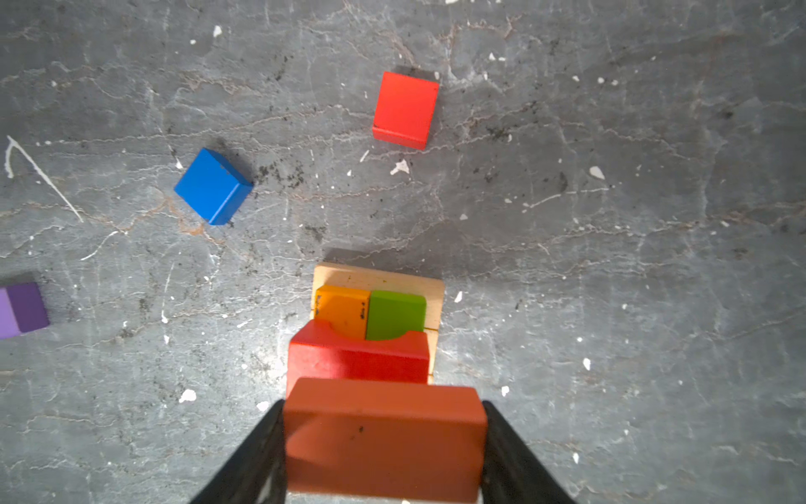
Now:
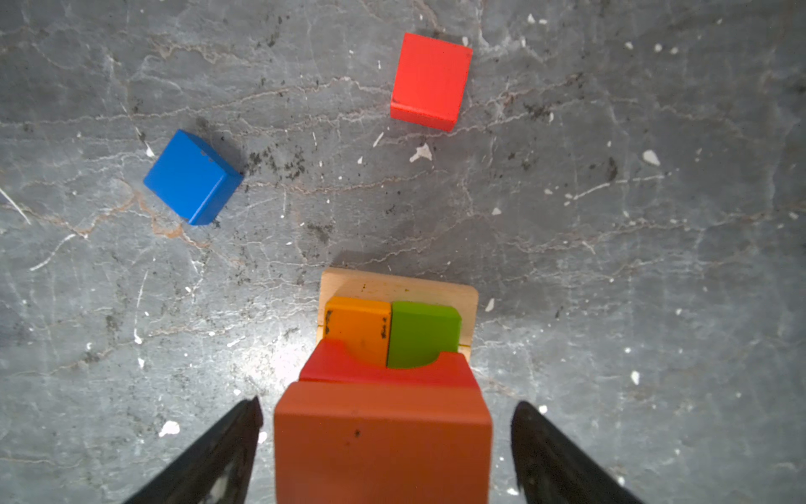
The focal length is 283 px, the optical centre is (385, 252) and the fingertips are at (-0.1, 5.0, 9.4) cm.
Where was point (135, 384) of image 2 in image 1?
[161, 357]
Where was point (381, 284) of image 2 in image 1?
[364, 276]
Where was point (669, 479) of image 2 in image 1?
[619, 457]
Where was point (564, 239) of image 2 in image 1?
[522, 241]
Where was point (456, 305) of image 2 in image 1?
[425, 294]
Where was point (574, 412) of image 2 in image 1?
[533, 393]
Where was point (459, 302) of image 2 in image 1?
[428, 292]
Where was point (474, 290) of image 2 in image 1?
[443, 283]
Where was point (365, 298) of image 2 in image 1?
[350, 287]
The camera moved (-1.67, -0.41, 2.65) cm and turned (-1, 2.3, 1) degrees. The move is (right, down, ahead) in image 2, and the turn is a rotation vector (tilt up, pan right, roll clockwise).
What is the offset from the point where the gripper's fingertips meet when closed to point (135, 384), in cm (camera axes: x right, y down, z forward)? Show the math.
Same point in image 1: (161, 357)
Lens distortion: small
With the camera's turn undone = (161, 357) rotated by (1, -2.3, -1) degrees = (145, 359)
Parallax in y = 359 - 384 = -25 px
Pixels from centre = 359 - 252 = 107 px
Depth = (focal length * move down - pixels from centre * move ahead) / parallax = (283 * (-0.41) - 107 * 2.65) / (-25) = (-116.03 - 283.55) / (-25) = -399.58 / (-25) = 16.0 cm
Right of the camera ≈ -14.1 cm
Down from the camera ≈ 7.0 cm
Offset = (right, down, depth) - fingertips = (-14.1, 7.0, 16.0) - (-0.1, 5.0, 9.4) = (-14.0, 2.0, 6.6) cm
Would closing now pinch that exact spot? no
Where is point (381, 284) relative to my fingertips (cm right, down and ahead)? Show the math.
Same point in image 1: (364, 276)
Lens distortion: small
With the camera's turn undone = (364, 276) rotated by (1, -2.3, -1) degrees = (353, 272)
Parallax in x = 353 - 381 = -28 px
Pixels from centre = 353 - 385 = -32 px
Depth = (focal length * move right - pixels from centre * move ahead) / parallax = (283 * (-1.67) - (-32) * 2.65) / (-28) = (-472.61 - (-84.8)) / (-28) = -387.81 / (-28) = 13.9 cm
Right of the camera = (x - centre x) * depth / focal length = (381 - 385) * 13.9 / 283 = -0.2 cm
Down from the camera = (y - centre y) * depth / focal length = (284 - 252) * 13.9 / 283 = 1.6 cm
Offset = (right, down, depth) - fingertips = (-0.2, 1.6, 13.9) - (-0.1, 5.0, 9.4) = (-0.1, -3.4, 4.5) cm
Would closing now pinch that exact spot? no
